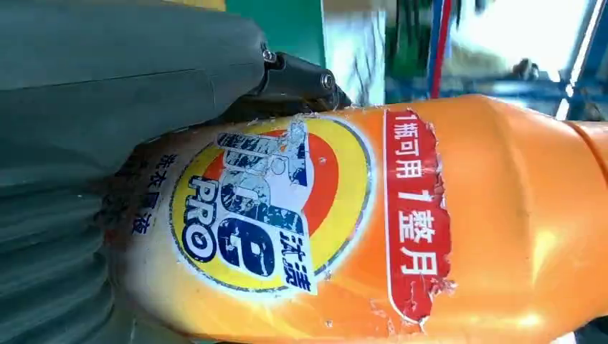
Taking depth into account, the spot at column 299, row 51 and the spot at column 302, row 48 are 1 cm apart.
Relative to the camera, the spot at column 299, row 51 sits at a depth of 62 cm.
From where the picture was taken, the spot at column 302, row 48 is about 62 cm away.
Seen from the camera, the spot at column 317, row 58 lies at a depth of 68 cm.
